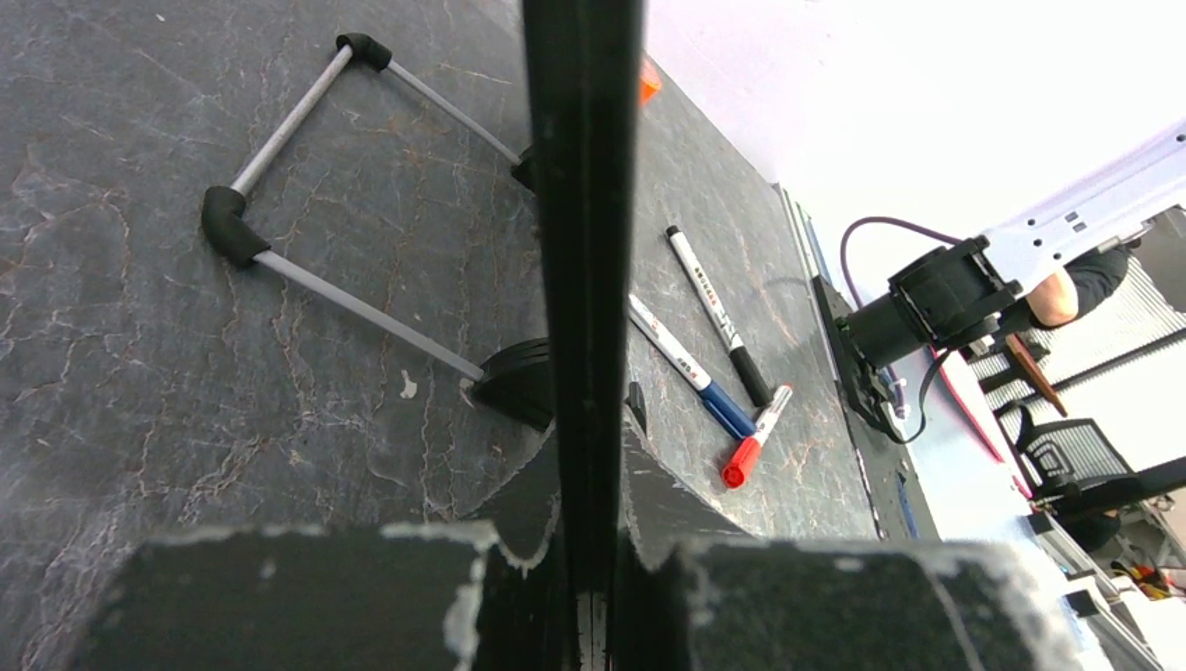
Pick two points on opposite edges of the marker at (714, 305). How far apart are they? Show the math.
Physical size: about 13.9 cm
Opposite edges: (673, 226), (766, 405)
Size in the image = sqrt((766 - 673)^2 + (405 - 226)^2) = 202 px
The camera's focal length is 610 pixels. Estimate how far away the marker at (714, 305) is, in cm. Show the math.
Distance = focal length * physical size / size in the image = 610 * 13.9 / 202 = 42.0 cm
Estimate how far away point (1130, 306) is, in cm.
380.2
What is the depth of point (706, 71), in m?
0.729
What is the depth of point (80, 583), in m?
0.120
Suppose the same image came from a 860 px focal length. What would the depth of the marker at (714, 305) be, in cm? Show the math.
Distance = focal length * physical size / size in the image = 860 * 13.9 / 202 = 59.2 cm
